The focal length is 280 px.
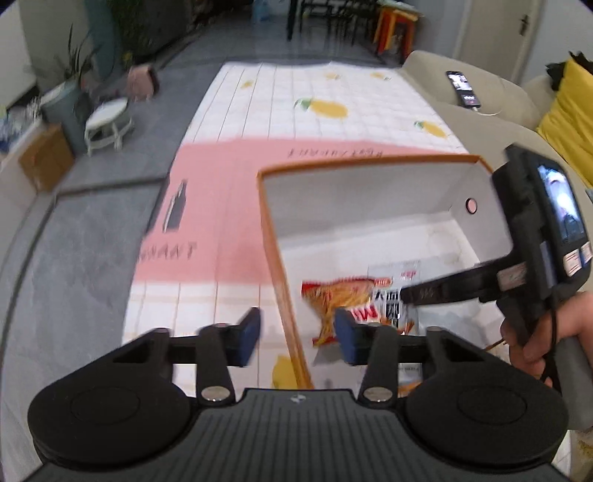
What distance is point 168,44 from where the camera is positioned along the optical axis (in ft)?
7.798

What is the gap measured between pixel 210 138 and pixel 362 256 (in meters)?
0.355

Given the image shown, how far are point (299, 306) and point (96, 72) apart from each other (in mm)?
2657

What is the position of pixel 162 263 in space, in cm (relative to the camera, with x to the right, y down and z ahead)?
(-17.0, 1.9, 31.9)

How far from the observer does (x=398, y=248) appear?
1.135ft

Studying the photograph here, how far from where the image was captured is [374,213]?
0.356 meters

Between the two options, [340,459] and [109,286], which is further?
[109,286]

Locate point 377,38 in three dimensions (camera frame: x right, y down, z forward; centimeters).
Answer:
(77.3, -202.5, 202.2)

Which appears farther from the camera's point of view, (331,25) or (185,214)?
(331,25)

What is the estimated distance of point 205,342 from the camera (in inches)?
3.39

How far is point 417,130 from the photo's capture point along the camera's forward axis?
533 millimetres

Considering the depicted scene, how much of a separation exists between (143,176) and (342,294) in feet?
3.521

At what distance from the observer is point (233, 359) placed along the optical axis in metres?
0.100

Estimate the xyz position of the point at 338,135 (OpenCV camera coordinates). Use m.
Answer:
(0.077, -0.214, 0.491)

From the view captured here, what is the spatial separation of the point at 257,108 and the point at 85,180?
102.8 cm

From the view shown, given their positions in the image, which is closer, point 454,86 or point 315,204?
point 315,204

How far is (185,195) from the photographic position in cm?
38.5

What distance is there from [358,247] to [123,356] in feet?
0.998

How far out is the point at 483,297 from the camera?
0.478 feet

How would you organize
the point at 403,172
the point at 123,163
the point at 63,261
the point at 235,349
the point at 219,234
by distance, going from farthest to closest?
1. the point at 123,163
2. the point at 63,261
3. the point at 219,234
4. the point at 403,172
5. the point at 235,349

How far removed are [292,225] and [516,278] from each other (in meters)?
0.253

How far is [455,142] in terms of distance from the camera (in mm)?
522

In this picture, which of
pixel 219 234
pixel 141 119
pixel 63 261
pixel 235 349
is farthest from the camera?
pixel 141 119
